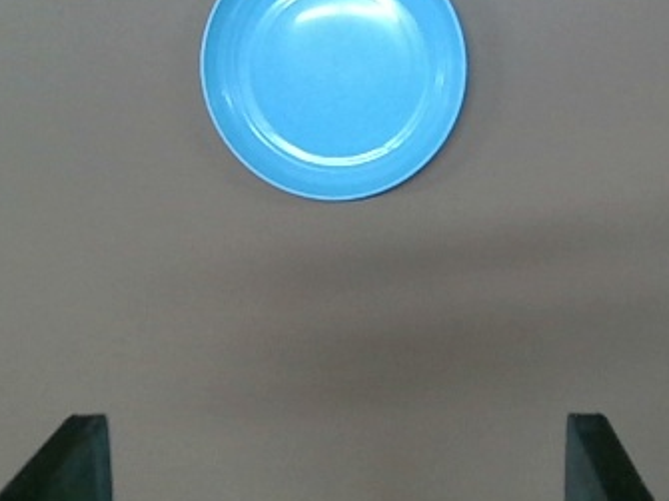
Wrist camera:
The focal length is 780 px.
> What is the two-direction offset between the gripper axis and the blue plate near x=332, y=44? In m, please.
Left by 0.034 m and up by 0.095 m.
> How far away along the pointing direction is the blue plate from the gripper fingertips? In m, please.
About 0.431 m.
